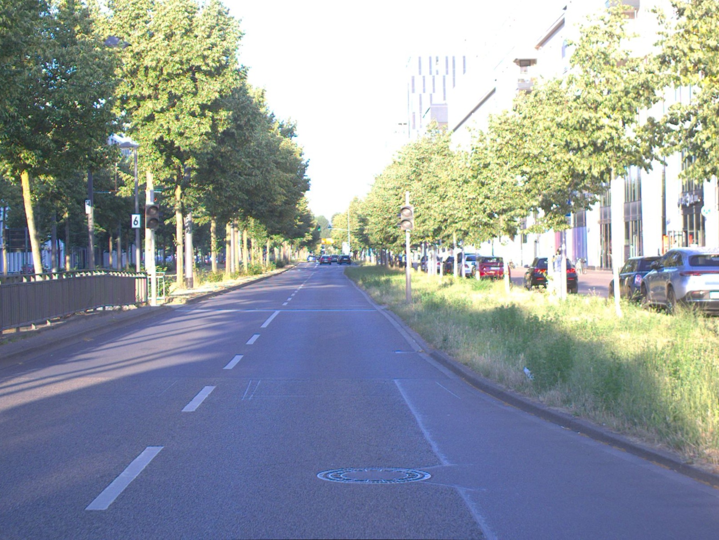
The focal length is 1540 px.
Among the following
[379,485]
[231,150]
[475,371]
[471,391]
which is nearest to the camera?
[379,485]

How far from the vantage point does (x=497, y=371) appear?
18.6m

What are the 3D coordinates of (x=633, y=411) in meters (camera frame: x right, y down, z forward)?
(2.30, 1.18, 12.97)

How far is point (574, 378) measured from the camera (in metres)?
16.1

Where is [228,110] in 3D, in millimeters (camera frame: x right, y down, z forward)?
(-4254, -5125, 49884)

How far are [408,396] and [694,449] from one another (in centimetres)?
617

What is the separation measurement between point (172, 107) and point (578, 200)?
44.5 feet

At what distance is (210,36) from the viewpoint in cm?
5051

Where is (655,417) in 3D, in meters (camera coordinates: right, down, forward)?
(2.43, 1.20, 12.67)

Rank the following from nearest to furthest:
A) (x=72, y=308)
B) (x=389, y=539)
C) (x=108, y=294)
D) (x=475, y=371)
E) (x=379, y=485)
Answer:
(x=389, y=539) → (x=379, y=485) → (x=475, y=371) → (x=72, y=308) → (x=108, y=294)

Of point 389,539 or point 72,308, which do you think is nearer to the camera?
point 389,539

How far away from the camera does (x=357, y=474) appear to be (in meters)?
10.8

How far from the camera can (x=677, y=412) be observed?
12.5 meters

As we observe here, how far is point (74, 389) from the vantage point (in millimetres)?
17523

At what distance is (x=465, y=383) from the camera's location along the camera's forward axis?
62.2 ft

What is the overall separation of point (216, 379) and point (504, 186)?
32569 millimetres

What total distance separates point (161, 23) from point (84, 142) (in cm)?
1891

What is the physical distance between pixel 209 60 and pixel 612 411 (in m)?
36.3

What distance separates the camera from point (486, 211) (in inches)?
2028

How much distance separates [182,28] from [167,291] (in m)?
8.41

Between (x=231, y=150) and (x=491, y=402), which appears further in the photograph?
(x=231, y=150)

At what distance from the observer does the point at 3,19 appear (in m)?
20.4

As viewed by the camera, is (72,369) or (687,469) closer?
(687,469)
